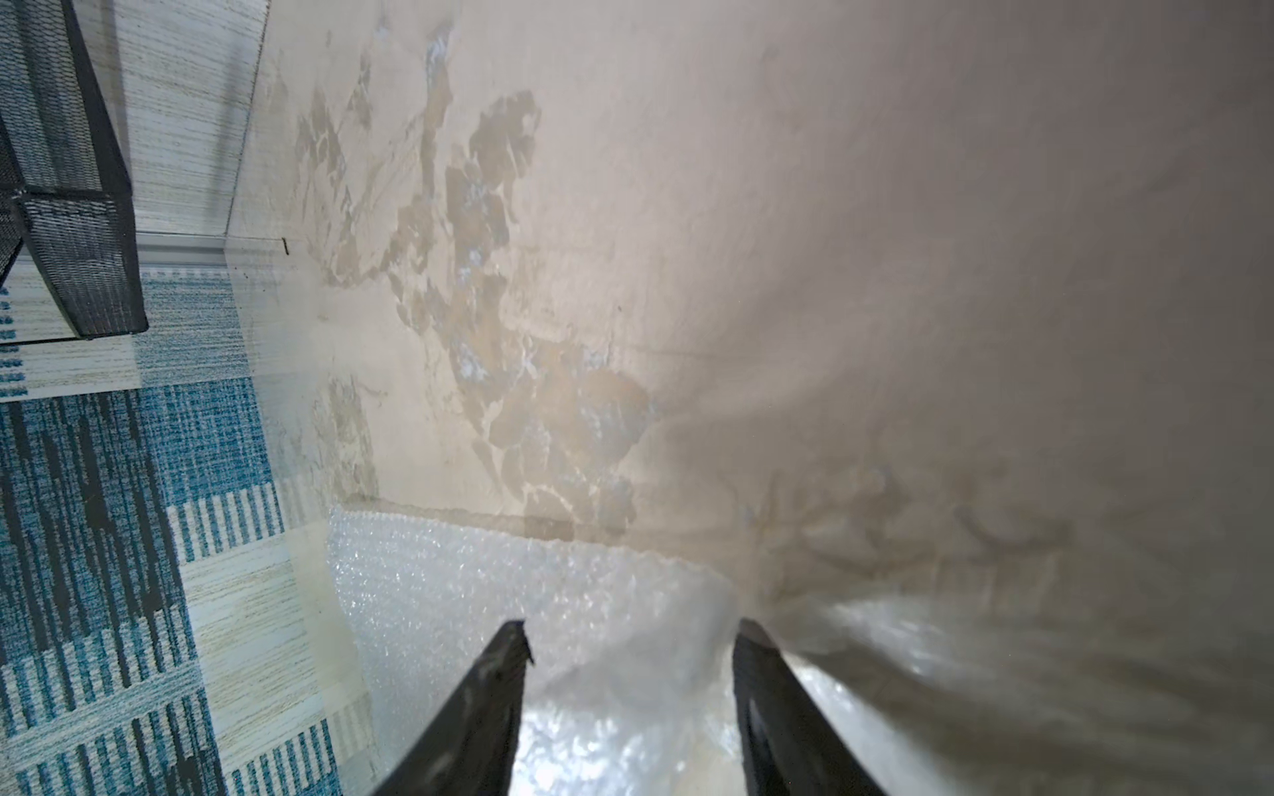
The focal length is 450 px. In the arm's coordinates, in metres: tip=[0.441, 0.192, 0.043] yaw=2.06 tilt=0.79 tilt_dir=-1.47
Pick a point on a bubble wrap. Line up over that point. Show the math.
Bubble wrap: at (630, 617)
Where the gripper would land: (696, 598)
Error right in the image: about -0.022 m
Error up in the image: about -0.016 m
Image right, in the arm's axes = (cos(yaw), sin(yaw)) = (cos(2.06), sin(2.06)) = (-0.470, 0.883)
Image up, in the arm's axes = (-sin(yaw), cos(yaw)) = (-0.883, -0.470)
Move = error right * image right + error up * image up = -0.022 * (-0.470, 0.883) + (-0.016) * (-0.883, -0.470) = (0.024, -0.012) m
Target = tip + move = (0.441, 0.192) + (0.024, -0.012) = (0.465, 0.180) m
Distance to move = sqrt(0.024^2 + (-0.012)^2) = 0.027 m
Already lined up (within 0.02 m)? 0.027 >= 0.02, so no
